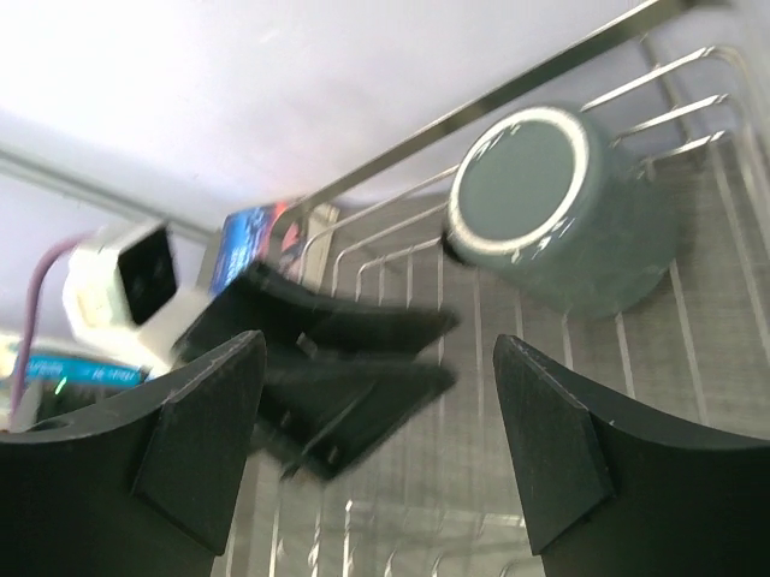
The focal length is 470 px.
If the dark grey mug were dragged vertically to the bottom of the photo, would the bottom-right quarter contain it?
yes
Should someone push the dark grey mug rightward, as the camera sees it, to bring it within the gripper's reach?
no
